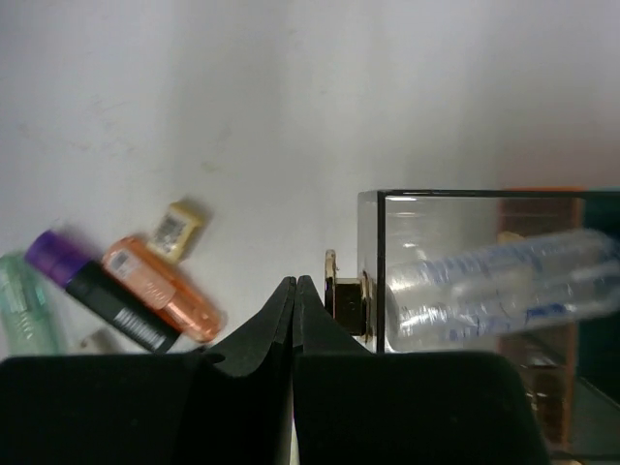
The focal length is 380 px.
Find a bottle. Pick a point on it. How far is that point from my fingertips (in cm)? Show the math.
Where the fingertips would meet: at (298, 284), depth ≈ 14.9 cm
Bottle: at (52, 254), depth ≈ 23.2 cm
Ahead = object depth - fingertip depth = 23.2 - 14.9 = 8.3 cm
Right of the fingertips ≈ -15.3 cm
Down from the fingertips ≈ -0.8 cm
Distance = sqrt(ahead^2 + right^2 + down^2) = sqrt(8.3^2 + (-15.3)^2 + (-0.8)^2) = 17.4 cm
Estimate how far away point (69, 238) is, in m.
0.245
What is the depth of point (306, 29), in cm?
22.8
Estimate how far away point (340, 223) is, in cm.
24.1
